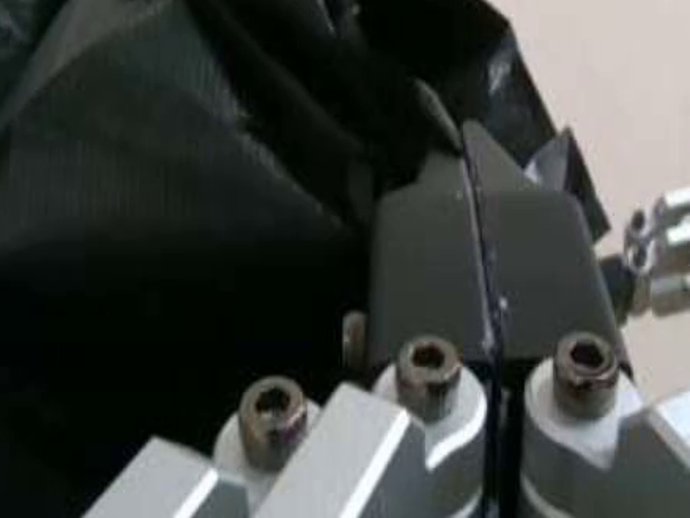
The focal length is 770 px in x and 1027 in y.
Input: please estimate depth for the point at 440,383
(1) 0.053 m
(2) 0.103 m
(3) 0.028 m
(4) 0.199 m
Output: 2
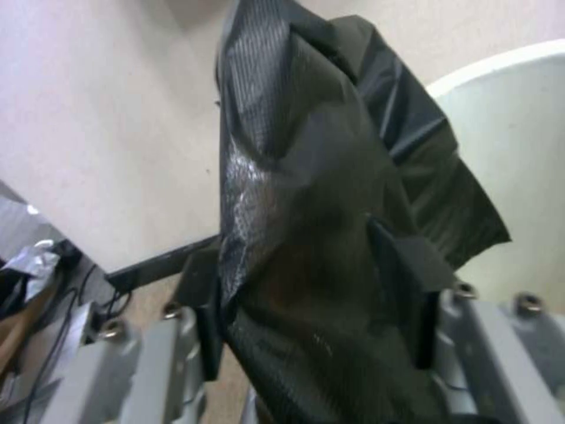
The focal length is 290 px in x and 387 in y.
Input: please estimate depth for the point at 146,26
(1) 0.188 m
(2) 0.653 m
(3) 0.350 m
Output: 3
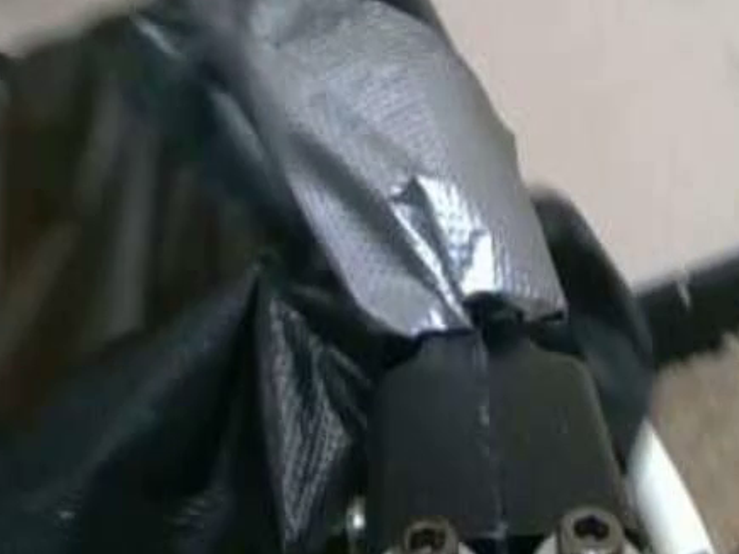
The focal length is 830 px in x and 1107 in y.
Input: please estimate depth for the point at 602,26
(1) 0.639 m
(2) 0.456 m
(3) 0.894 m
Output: 2
